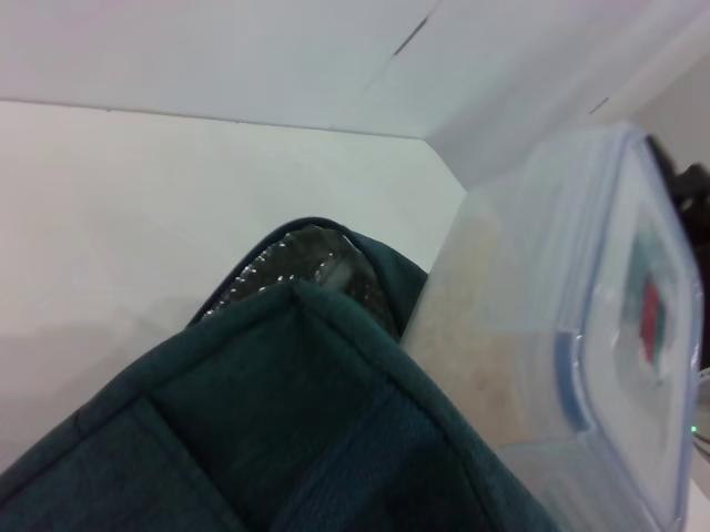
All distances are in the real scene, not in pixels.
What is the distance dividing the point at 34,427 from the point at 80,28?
0.745ft

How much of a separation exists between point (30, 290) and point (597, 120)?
1.19 m

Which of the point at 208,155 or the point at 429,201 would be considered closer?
the point at 208,155

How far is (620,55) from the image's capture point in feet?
3.35

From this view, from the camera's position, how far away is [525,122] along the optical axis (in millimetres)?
1032

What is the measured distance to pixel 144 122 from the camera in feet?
1.59

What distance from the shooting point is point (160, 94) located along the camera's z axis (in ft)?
1.57

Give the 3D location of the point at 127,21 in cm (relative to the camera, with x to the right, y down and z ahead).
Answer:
(-13.0, -14.6, 40.3)

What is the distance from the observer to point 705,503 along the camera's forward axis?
2.512ft

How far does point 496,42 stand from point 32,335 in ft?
1.88

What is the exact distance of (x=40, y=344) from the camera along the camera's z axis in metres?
0.32

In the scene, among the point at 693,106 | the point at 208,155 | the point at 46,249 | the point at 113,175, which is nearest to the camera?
the point at 46,249

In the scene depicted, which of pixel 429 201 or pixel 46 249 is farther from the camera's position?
pixel 429 201

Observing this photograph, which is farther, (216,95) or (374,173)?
(374,173)

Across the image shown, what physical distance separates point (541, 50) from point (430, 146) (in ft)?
0.58

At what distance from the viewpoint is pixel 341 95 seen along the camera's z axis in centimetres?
63.0

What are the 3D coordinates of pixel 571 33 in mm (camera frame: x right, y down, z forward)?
(272, -286, 827)

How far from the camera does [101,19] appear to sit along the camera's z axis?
15.40 inches

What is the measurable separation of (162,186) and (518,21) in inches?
17.43

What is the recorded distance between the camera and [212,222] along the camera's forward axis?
18.40 inches

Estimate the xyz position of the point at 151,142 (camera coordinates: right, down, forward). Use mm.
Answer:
(-137, -89, 475)

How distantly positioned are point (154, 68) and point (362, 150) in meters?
0.31

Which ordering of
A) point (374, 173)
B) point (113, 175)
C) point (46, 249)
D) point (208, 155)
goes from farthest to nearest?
point (374, 173) > point (208, 155) > point (113, 175) > point (46, 249)
